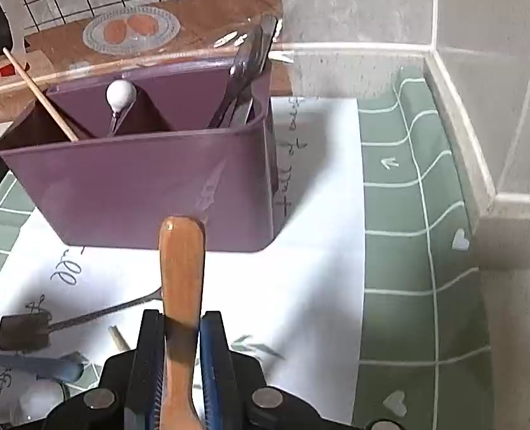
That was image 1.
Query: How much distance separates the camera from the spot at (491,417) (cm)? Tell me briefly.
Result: About 16.3 centimetres from the camera.
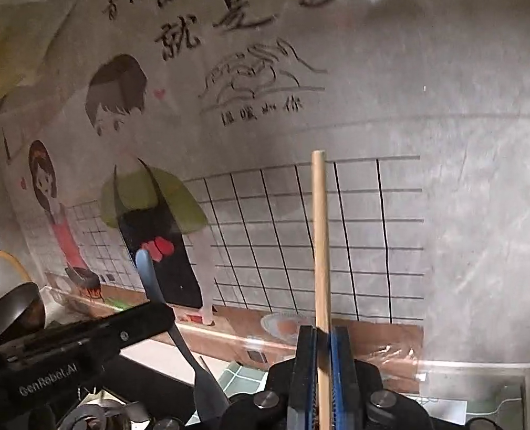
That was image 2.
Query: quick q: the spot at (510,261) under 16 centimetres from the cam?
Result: No
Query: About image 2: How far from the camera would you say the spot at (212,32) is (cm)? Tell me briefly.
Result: Roughly 30.3 centimetres.
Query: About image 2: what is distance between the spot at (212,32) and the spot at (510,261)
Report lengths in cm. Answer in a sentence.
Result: It comes to 38.1 centimetres.
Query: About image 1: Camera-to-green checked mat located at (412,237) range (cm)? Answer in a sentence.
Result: The depth is 26.8 centimetres.
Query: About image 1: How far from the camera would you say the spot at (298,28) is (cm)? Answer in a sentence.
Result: It's about 35.1 centimetres away.
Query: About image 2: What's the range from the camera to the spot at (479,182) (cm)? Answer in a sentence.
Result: I'd say 23.3 centimetres.
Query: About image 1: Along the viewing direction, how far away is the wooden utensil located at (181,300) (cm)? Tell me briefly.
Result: Close to 11.5 centimetres.
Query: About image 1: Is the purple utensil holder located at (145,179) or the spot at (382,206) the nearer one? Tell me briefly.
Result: The purple utensil holder located at (145,179), it seems.
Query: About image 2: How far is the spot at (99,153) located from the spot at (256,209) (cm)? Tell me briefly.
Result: Approximately 30.4 centimetres.
